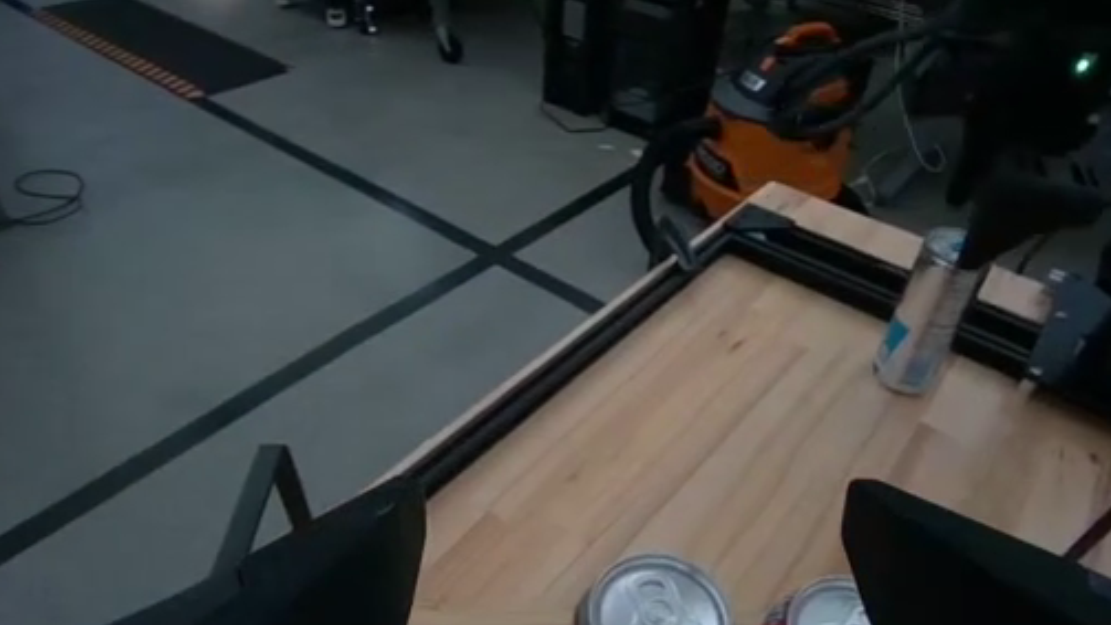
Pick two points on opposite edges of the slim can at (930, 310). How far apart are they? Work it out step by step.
True size ~ 4.5 cm
Edge pixels: (902, 299), (957, 322)
Size in the image = sqrt((957 - 902)**2 + (322 - 299)**2) = 60 px
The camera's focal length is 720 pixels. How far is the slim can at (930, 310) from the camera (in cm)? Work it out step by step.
Depth = focal length * true size / size in the image = 720 * 4.5 / 60 = 54.0 cm
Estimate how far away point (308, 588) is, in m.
0.069
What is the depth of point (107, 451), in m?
1.572
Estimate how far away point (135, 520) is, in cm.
145.0
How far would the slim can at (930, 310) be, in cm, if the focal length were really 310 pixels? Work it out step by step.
Depth = focal length * true size / size in the image = 310 * 4.5 / 60 = 23.2 cm
